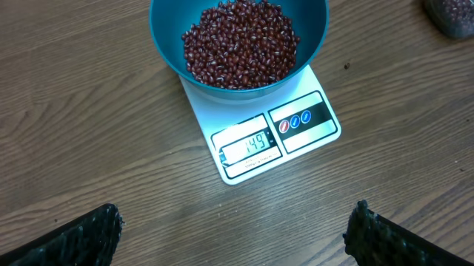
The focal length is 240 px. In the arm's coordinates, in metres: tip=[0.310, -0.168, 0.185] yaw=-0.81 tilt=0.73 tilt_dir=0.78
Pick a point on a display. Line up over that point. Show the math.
Display: pixel (248, 145)
Where the gripper would land: (238, 206)
Error right in the picture ≈ 0.010 m
Error up in the picture ≈ 0.069 m
Picture right, in the arm's axes = (cos(yaw), sin(yaw)) = (cos(-0.81), sin(-0.81)) = (0.689, -0.724)
Picture up, in the arm's axes = (-sin(yaw), cos(yaw)) = (0.724, 0.689)
Move = error right * picture right + error up * picture up = 0.010 * (0.689, -0.724) + 0.069 * (0.724, 0.689) = (0.057, 0.040) m
Target = tip + move = (0.310, -0.168) + (0.057, 0.040) = (0.367, -0.128) m
Length of the move = sqrt(0.057^2 + 0.040^2) = 0.070 m
Lined up before the move (within 0.02 m)? 0.070 >= 0.02, so no
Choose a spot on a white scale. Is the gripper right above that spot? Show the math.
White scale: pixel (320, 134)
Where the gripper would land: (238, 206)
Error right in the picture ≈ 0.095 m
Error up in the picture ≈ 0.082 m
Picture right, in the arm's axes = (cos(yaw), sin(yaw)) = (cos(-0.81), sin(-0.81)) = (0.689, -0.724)
Picture up, in the arm's axes = (-sin(yaw), cos(yaw)) = (0.724, 0.689)
Move = error right * picture right + error up * picture up = 0.095 * (0.689, -0.724) + 0.082 * (0.724, 0.689) = (0.125, -0.012) m
Target = tip + move = (0.310, -0.168) + (0.125, -0.012) = (0.435, -0.180) m
Length of the move = sqrt(0.125^2 + (-0.012)^2) = 0.126 m
Lined up (within 0.02 m)? 0.126 >= 0.02, so no
